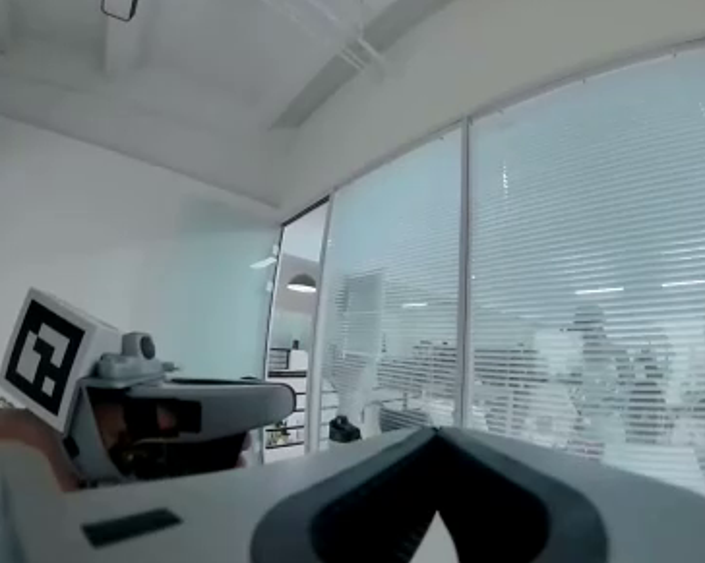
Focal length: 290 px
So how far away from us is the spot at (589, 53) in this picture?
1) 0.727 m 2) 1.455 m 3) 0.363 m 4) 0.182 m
1
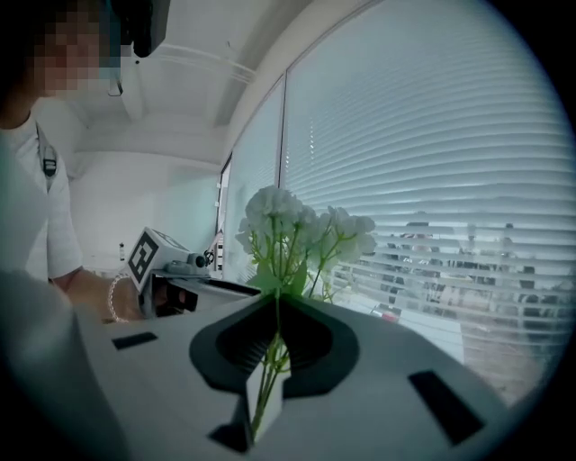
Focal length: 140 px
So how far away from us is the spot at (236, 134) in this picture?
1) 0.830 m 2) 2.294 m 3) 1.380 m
3
